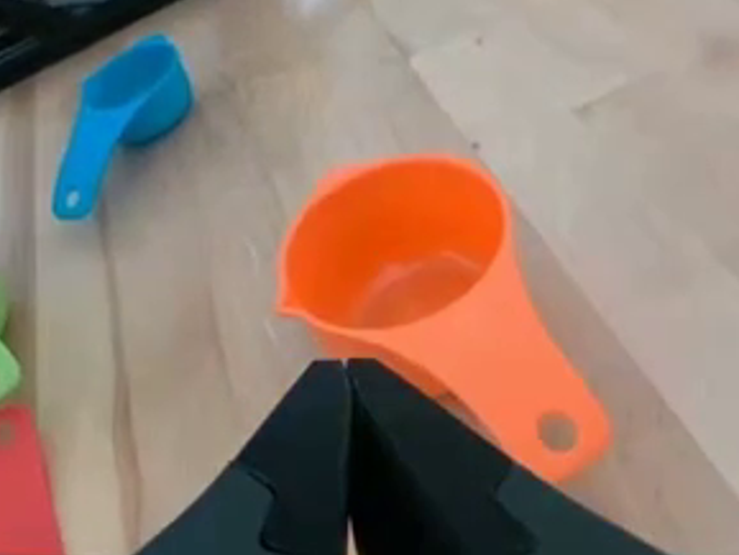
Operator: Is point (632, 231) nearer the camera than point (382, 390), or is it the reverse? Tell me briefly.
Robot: Going with point (382, 390).
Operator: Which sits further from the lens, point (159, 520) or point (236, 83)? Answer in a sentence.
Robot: I think point (236, 83).
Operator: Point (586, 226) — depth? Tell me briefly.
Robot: Approximately 0.342 metres.
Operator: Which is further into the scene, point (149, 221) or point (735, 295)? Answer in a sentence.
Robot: My answer is point (149, 221).
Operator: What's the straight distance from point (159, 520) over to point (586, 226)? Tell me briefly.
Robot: Estimated: 0.202 metres.
